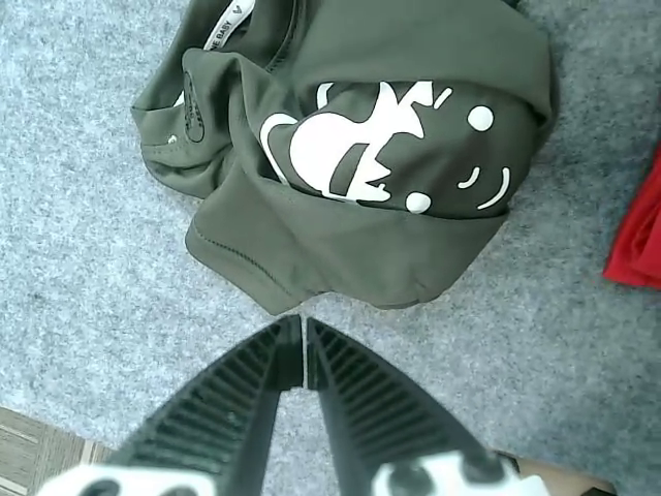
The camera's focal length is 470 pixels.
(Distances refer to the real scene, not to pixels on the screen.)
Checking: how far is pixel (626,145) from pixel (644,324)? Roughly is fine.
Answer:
Roughly 9 cm.
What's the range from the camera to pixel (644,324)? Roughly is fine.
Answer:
Roughly 23 cm.
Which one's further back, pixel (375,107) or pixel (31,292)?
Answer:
Pixel (31,292).
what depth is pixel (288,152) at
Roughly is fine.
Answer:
Roughly 19 cm.
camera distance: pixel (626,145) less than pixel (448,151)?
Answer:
Nope.
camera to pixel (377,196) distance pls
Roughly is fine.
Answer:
Roughly 20 cm.
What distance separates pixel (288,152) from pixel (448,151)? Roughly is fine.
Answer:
Roughly 7 cm.
